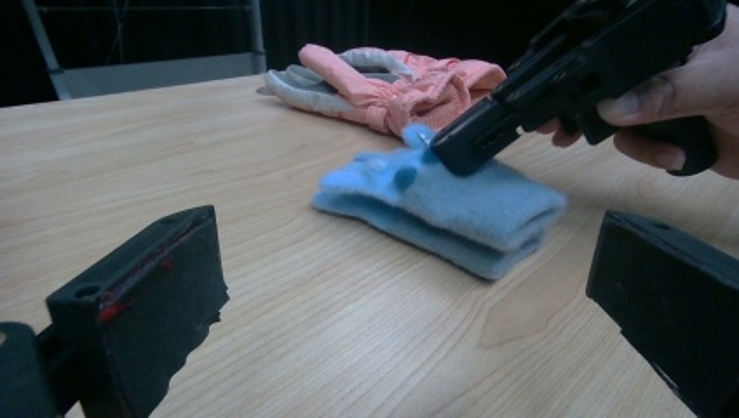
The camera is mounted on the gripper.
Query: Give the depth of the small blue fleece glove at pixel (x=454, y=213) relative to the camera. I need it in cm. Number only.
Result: 18.8
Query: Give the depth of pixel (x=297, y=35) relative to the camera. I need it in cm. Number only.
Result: 146.8
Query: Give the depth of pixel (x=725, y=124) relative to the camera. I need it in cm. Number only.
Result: 18.4
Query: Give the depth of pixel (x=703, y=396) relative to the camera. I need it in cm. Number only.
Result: 6.2
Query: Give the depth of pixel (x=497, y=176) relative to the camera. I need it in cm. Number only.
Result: 19.7
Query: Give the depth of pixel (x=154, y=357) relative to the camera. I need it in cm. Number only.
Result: 6.9
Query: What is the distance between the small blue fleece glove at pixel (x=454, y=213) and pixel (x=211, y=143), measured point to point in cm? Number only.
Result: 22.6
